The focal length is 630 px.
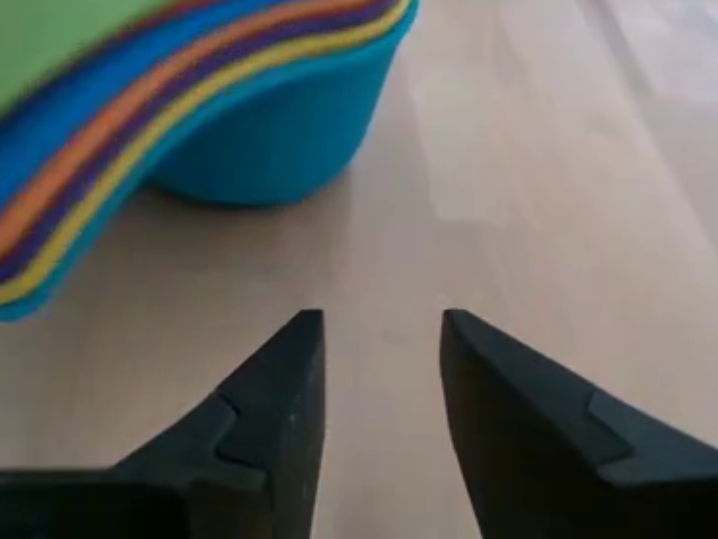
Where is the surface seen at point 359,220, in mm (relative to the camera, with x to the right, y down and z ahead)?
(0, -14, 185)

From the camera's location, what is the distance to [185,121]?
12.2 centimetres

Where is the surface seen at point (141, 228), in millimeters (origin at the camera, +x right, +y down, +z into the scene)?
(-58, -11, 165)

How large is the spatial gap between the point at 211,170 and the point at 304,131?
2.7 centimetres

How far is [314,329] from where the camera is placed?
0.096 meters

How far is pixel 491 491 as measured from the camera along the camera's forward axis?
3.54 inches

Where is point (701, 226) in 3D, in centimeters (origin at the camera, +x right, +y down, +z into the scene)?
(11.7, -1.5, 22.2)

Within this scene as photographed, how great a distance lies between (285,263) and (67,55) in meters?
0.080

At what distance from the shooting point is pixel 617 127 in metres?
0.249

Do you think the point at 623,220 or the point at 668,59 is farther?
the point at 668,59

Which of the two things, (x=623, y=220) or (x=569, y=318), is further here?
(x=623, y=220)

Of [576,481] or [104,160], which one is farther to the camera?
[104,160]

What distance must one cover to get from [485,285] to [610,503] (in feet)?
0.402

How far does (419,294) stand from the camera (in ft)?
0.570

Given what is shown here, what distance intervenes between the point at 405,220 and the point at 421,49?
0.099 meters

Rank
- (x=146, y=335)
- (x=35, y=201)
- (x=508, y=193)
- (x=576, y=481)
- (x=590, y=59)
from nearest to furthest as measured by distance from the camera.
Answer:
(x=576, y=481) → (x=35, y=201) → (x=146, y=335) → (x=508, y=193) → (x=590, y=59)

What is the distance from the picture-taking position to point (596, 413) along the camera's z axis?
72 mm

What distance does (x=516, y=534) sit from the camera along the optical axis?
82 millimetres

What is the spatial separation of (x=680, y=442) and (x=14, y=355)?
128mm

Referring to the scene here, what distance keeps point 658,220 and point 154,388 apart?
172mm

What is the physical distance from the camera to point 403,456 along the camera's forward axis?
144 millimetres

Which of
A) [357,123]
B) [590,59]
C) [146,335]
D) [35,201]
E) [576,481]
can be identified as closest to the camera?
[576,481]

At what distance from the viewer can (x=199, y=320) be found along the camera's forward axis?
0.499ft
